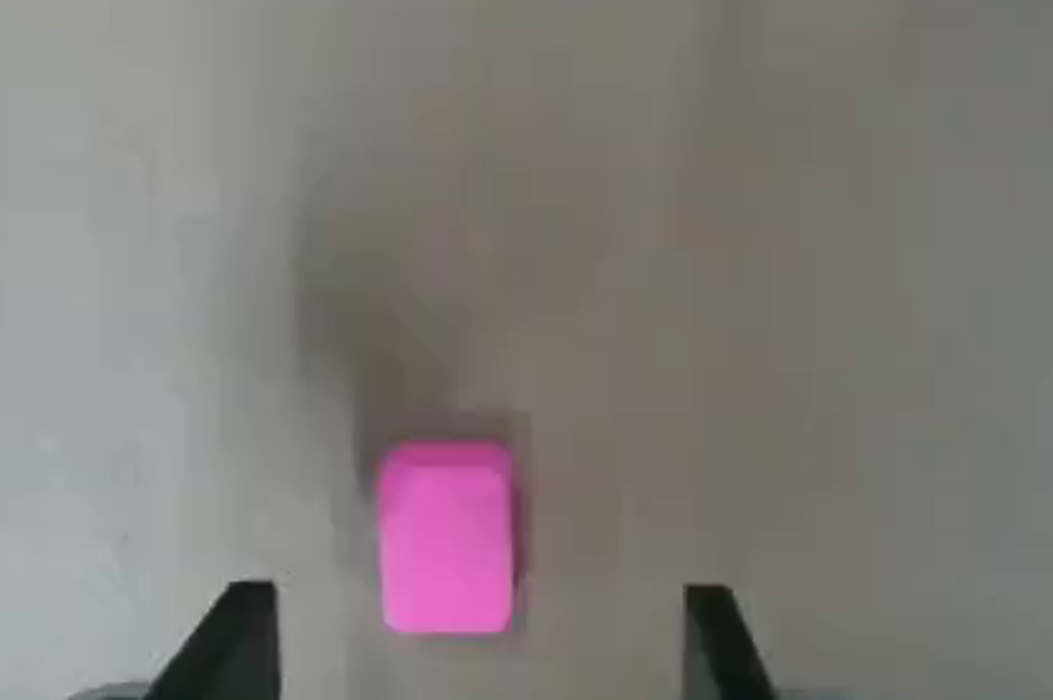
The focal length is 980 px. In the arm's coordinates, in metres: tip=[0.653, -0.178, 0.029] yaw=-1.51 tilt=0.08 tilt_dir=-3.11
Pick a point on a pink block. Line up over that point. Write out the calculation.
Pink block: pixel (444, 492)
Spot straight below the gripper: (491, 565)
Offset right in the image: about -0.008 m
Offset up in the image: about 0.014 m
Image right, in the arm's axes = (cos(yaw), sin(yaw)) = (cos(-1.51), sin(-1.51)) = (0.061, -0.998)
Image up, in the arm's axes = (-sin(yaw), cos(yaw)) = (0.998, 0.061)
Move = offset right * image right + offset up * image up = -0.008 * (0.061, -0.998) + 0.014 * (0.998, 0.061) = (0.013, 0.009) m
New position = tip + move = (0.653, -0.178) + (0.013, 0.009) = (0.666, -0.169) m
Distance to move = sqrt(0.013^2 + 0.009^2) = 0.016 m
Lined up already (within 0.02 m)? 0.016 < 0.02, so yes
